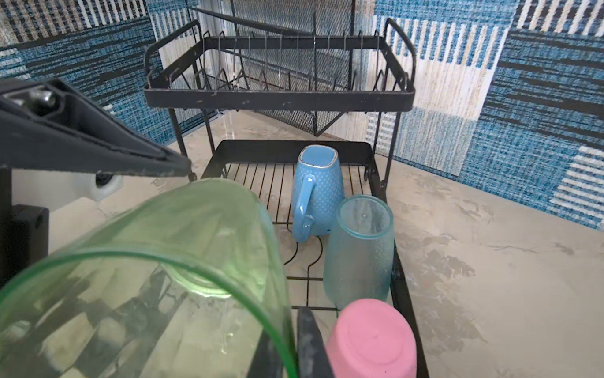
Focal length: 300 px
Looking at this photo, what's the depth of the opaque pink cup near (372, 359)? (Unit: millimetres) Approximately 231 millimetres.
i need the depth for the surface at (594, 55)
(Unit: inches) 16.2 inches or so.
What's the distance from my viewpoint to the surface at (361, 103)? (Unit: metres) The camera is 0.277 metres from the surface at (361, 103).
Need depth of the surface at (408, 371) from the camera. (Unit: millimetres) Around 229 millimetres.
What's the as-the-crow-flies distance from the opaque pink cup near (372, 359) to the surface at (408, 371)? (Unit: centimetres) Somewhere around 2.6 centimetres.
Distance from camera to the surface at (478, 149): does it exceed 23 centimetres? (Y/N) Y
